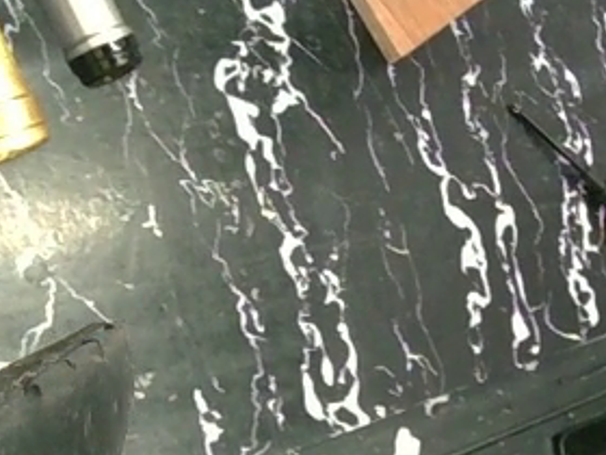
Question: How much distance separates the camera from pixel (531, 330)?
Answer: The range from the camera to pixel (531, 330) is 626 mm.

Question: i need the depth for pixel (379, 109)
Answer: Along the camera's viewing axis, pixel (379, 109) is 589 mm out.

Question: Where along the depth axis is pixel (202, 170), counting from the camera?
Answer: The distance from the camera to pixel (202, 170) is 504 mm.

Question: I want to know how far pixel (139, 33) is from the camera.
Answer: Pixel (139, 33) is at a depth of 500 mm.

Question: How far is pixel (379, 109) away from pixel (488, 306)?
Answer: The real-world distance between pixel (379, 109) and pixel (488, 306) is approximately 146 mm.

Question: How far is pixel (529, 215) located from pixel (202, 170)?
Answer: Taking depth into account, pixel (529, 215) and pixel (202, 170) are 260 mm apart.

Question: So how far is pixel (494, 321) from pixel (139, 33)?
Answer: The distance from pixel (494, 321) to pixel (139, 33) is 286 mm.

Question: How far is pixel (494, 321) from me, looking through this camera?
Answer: From the lens, pixel (494, 321) is about 607 mm away.

